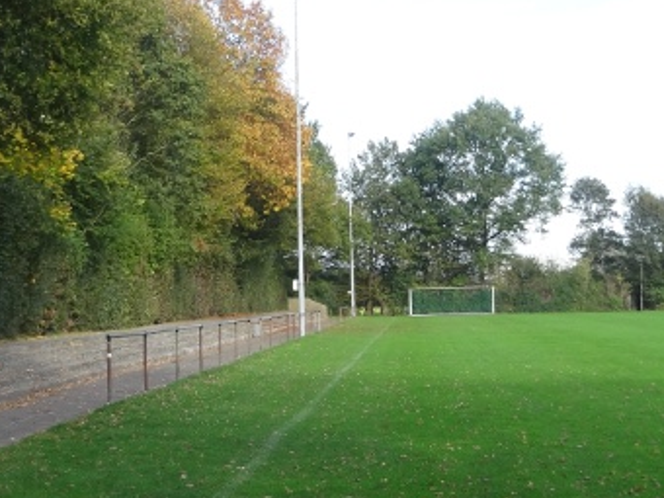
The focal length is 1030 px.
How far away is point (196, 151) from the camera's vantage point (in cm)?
3799

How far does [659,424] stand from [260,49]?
122 ft

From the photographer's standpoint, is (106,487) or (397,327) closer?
(106,487)

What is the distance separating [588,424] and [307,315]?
3382 centimetres

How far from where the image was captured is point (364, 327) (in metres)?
52.5

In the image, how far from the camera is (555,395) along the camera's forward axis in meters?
16.6

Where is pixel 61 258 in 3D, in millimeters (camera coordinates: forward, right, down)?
(28406, -7525, 279)

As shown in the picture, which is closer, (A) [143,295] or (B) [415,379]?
(B) [415,379]

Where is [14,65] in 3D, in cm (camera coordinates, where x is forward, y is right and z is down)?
(1600, -493, -283)

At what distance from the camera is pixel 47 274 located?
27.7m

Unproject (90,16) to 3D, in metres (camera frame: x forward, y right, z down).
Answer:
(16.05, -3.74, -3.58)

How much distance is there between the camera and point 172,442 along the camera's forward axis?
468 inches

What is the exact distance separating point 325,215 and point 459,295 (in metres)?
20.5

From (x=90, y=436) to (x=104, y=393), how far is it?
19.5 ft

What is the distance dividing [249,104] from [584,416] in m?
31.8

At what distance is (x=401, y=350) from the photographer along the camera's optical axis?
31146mm

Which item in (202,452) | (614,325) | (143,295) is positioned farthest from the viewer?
(614,325)

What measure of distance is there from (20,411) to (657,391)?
10.2 meters

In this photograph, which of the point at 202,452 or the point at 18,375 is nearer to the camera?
the point at 202,452

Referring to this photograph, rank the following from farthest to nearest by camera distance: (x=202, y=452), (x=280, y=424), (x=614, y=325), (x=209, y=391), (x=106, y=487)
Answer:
(x=614, y=325) > (x=209, y=391) > (x=280, y=424) > (x=202, y=452) > (x=106, y=487)

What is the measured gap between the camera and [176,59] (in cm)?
3647

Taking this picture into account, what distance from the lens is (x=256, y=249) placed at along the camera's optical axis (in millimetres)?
54920

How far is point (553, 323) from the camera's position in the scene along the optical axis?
5326cm
